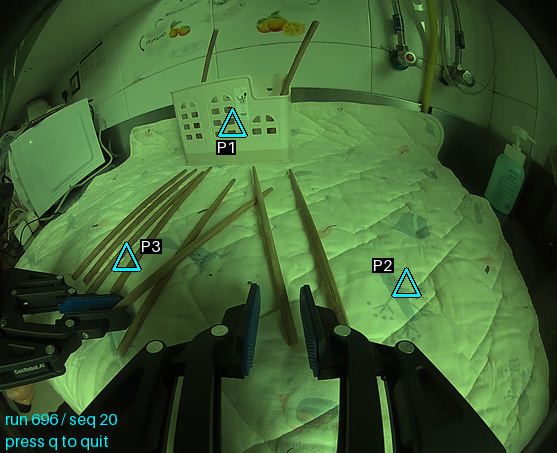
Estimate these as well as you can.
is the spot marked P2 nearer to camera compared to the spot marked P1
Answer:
Yep.
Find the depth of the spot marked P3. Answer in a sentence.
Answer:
The photo places the spot marked P3 at a depth of 182 mm.
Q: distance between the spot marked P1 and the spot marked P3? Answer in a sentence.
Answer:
From the spot marked P1 to the spot marked P3 it is 236 mm.
